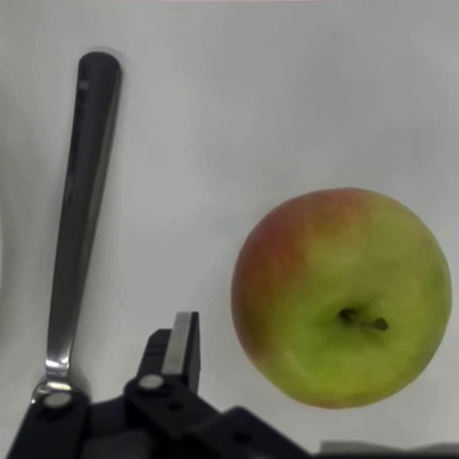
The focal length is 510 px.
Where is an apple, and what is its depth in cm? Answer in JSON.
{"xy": [340, 295], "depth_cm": 13.9}
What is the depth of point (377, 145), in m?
0.192
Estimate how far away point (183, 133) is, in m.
0.192
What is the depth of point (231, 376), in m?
0.218
